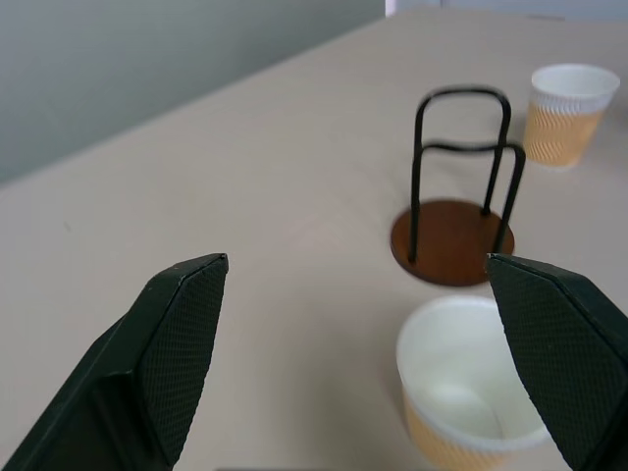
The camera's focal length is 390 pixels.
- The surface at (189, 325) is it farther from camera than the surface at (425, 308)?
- no
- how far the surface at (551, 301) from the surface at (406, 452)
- 189 mm
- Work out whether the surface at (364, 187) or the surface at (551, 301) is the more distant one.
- the surface at (364, 187)
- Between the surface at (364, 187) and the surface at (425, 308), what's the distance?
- 242 mm
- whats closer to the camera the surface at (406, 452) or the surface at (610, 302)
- the surface at (610, 302)
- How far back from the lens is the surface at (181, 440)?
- 73 mm
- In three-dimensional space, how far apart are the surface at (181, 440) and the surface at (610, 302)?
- 84 mm
